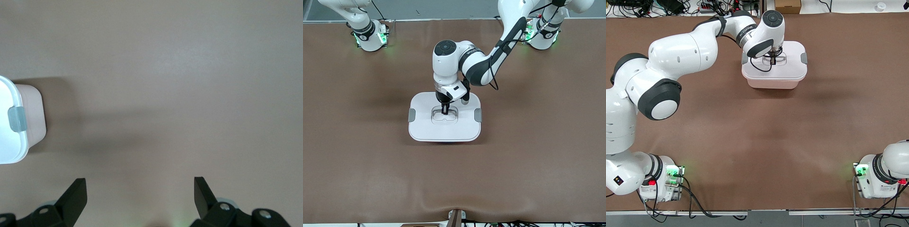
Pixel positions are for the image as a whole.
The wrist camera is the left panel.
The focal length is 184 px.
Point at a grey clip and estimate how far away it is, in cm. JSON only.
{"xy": [17, 118], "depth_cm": 46.3}
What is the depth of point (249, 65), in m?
0.57
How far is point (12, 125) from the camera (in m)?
0.46
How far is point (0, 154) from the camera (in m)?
0.49
